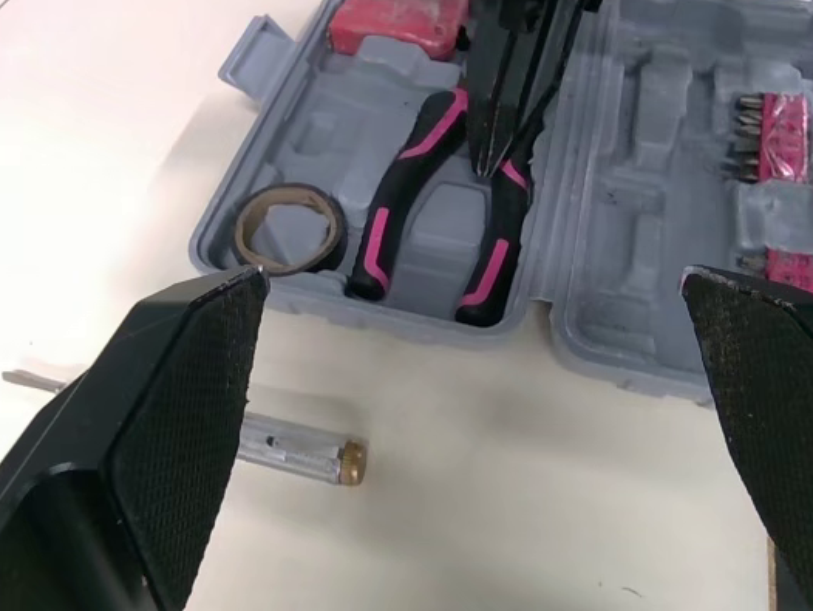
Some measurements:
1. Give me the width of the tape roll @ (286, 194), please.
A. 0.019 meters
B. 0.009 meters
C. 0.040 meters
C
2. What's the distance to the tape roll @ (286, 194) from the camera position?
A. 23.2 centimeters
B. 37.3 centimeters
A
